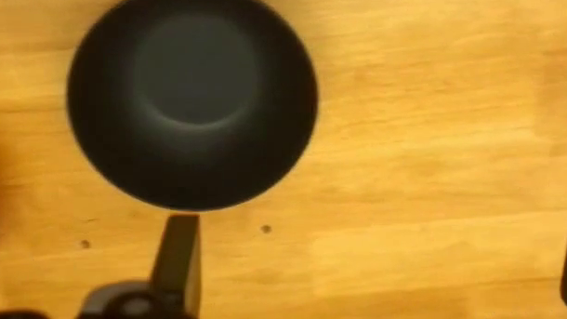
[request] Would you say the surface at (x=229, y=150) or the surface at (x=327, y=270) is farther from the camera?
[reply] The surface at (x=327, y=270) is the farther one.
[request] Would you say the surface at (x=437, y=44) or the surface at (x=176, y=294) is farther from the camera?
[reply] The surface at (x=437, y=44) is the farther one.
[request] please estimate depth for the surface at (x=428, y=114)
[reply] 553 millimetres.
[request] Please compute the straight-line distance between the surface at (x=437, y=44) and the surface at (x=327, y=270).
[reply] I'd say 230 millimetres.
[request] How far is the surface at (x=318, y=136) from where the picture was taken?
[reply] 556 millimetres from the camera.
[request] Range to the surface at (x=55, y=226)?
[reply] Maybe 583 millimetres.
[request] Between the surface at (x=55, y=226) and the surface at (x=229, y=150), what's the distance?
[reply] They're about 175 millimetres apart.
